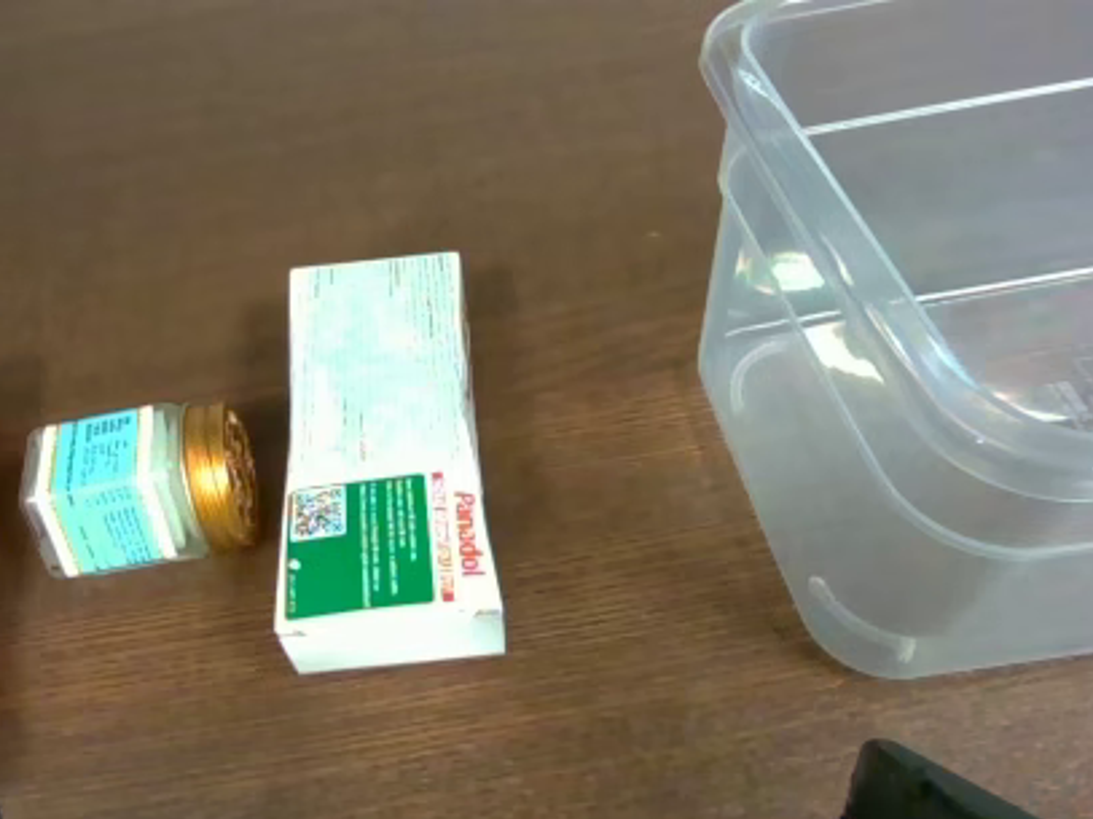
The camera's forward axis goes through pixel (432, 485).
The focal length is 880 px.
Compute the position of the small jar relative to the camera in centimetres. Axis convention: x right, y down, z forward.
[-7.4, 0.1, 21.2]

